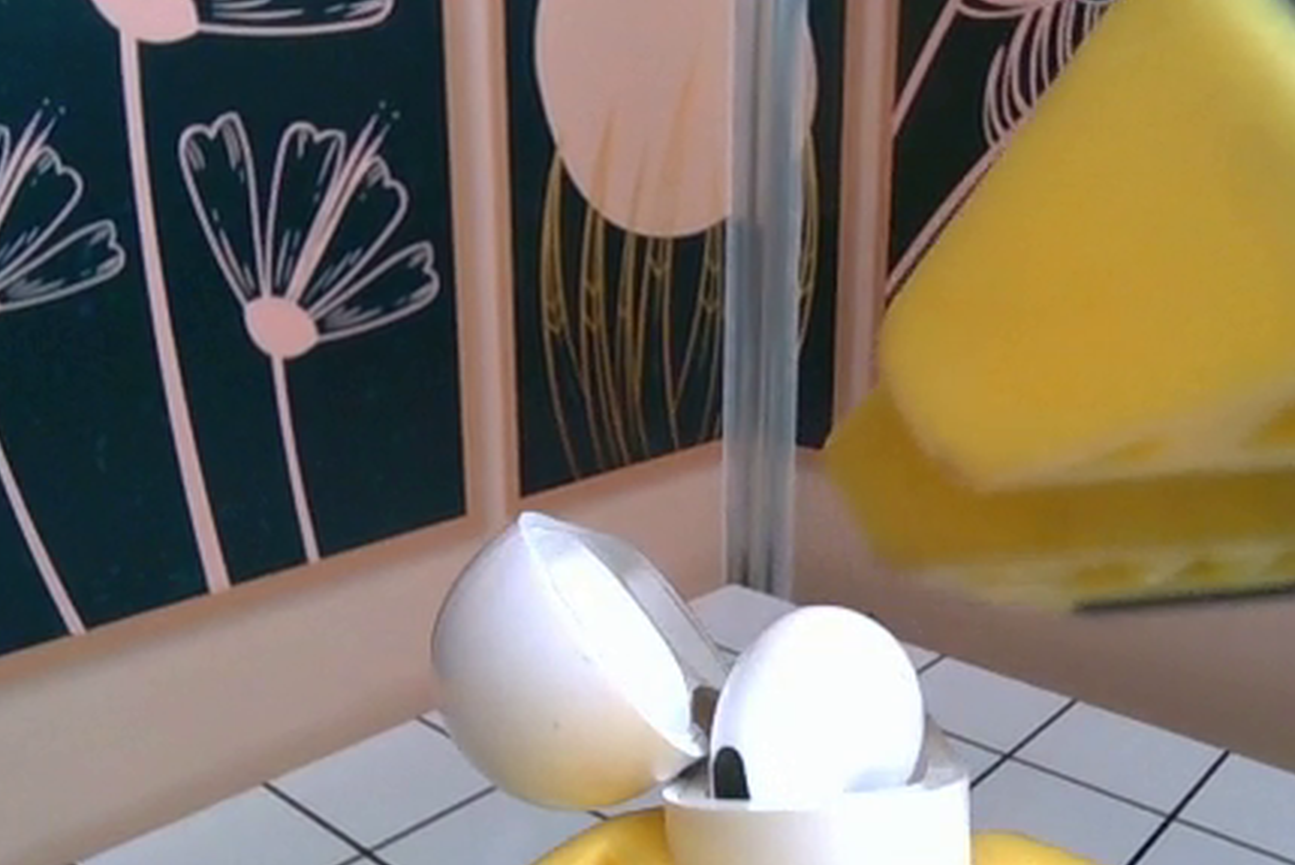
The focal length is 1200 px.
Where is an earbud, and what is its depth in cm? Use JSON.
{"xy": [817, 715], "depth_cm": 8.2}
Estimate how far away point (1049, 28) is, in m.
0.761
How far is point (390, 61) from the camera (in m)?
0.649
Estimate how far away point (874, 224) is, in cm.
86.8
